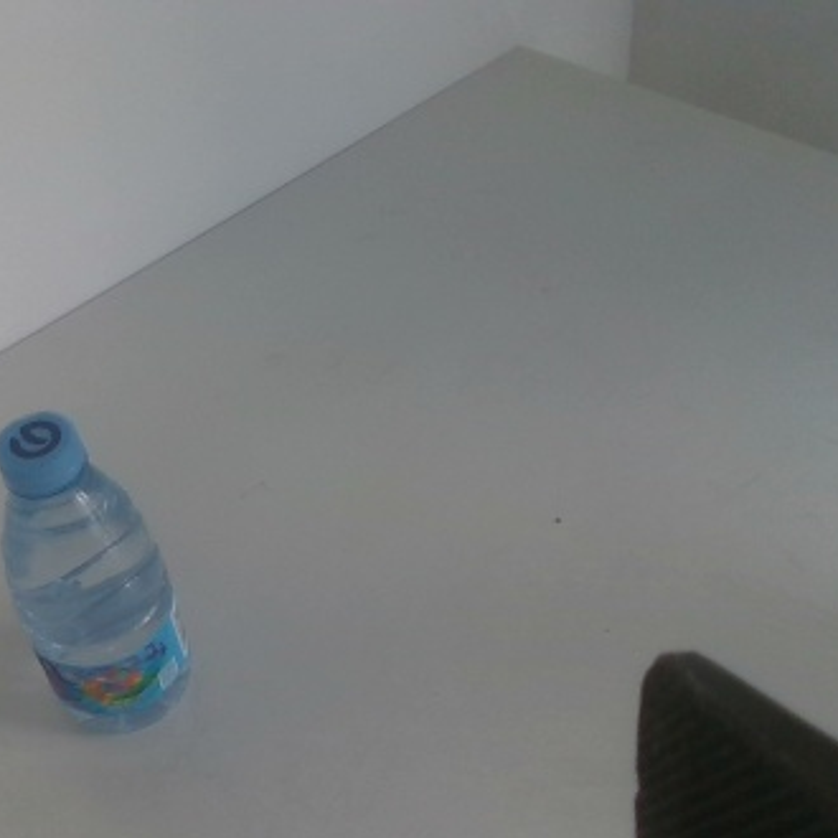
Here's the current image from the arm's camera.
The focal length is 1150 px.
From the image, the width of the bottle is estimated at 2.4 inches.
